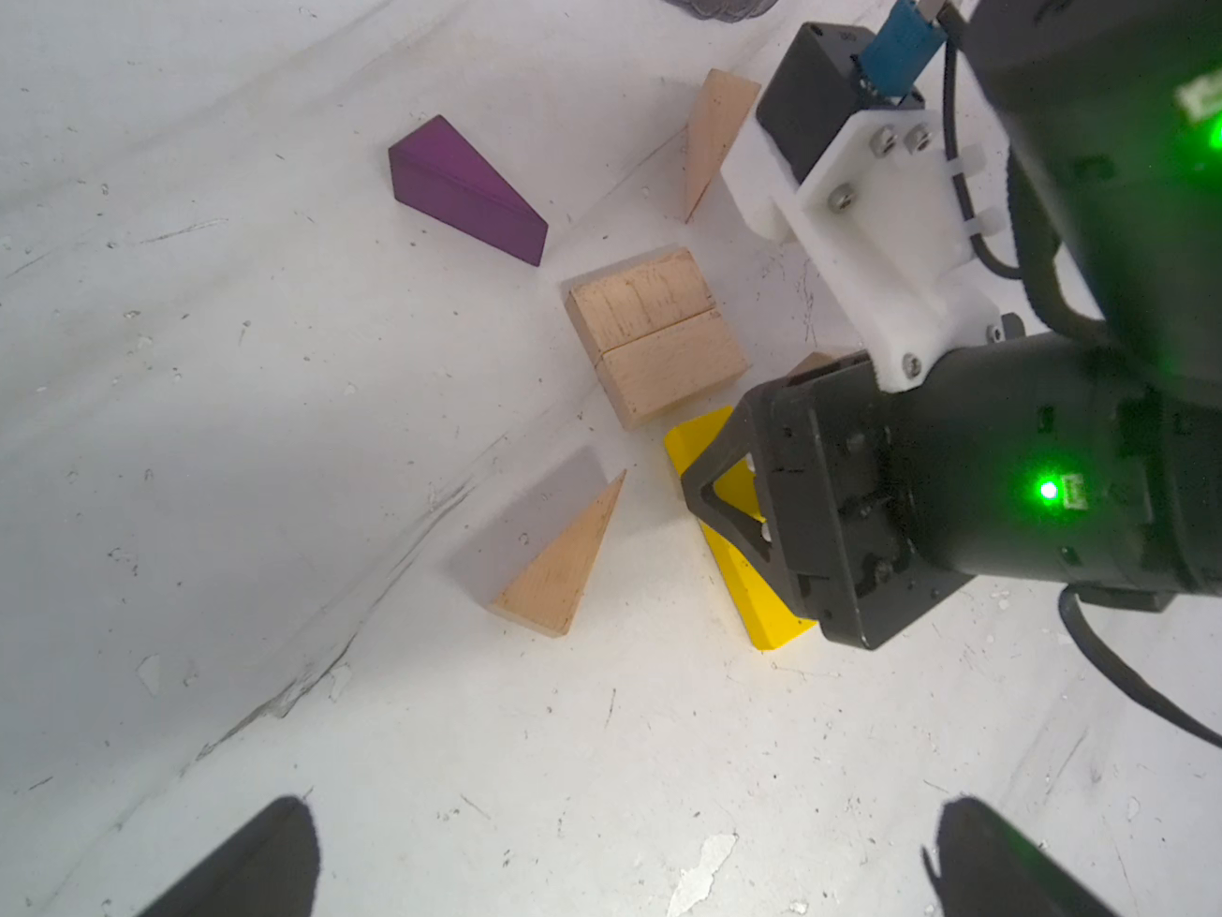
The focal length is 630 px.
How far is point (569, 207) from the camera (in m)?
0.278
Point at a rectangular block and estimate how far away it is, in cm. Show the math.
Position in the image: (682, 362)
Opposite edges: (607, 395), (732, 337)
Apparent span = √((732 − 607)² + (395 − 337)²) = 138 px
Physical span ≈ 6.0 cm
Distance from the camera = focal length × physical span / apparent span = 630 × 6.0 / 138 = 27.4 cm
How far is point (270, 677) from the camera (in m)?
0.203
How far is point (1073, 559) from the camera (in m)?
0.135
